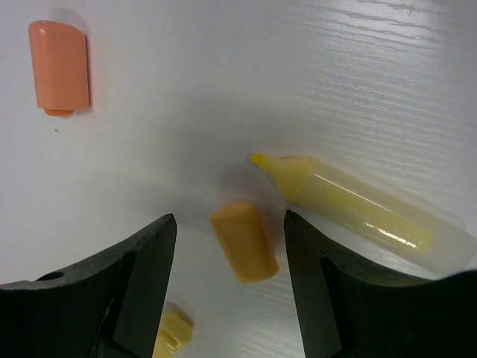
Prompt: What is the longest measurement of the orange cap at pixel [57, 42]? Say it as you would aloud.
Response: four centimetres

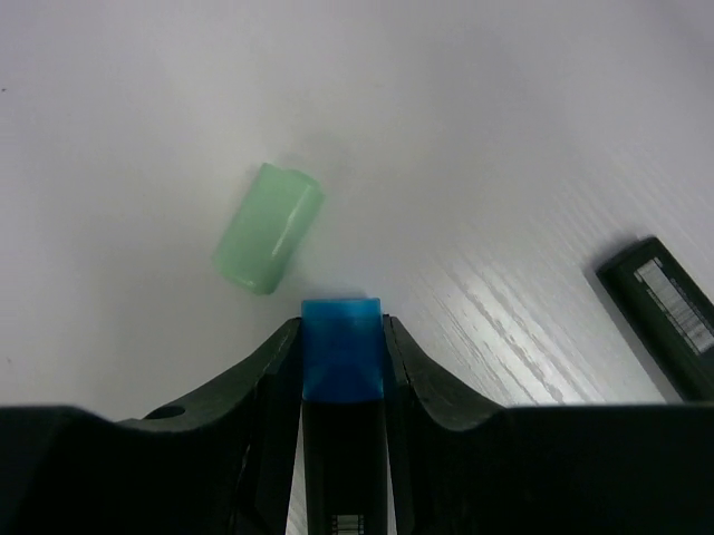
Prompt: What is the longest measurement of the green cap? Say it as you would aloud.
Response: four centimetres

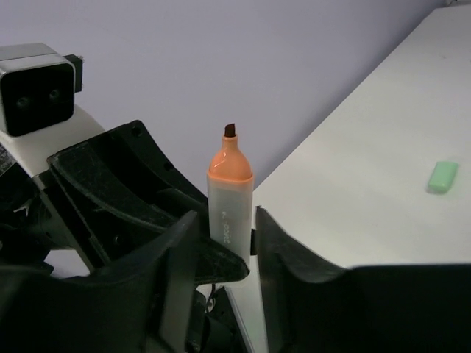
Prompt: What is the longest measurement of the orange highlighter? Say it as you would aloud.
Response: seven centimetres

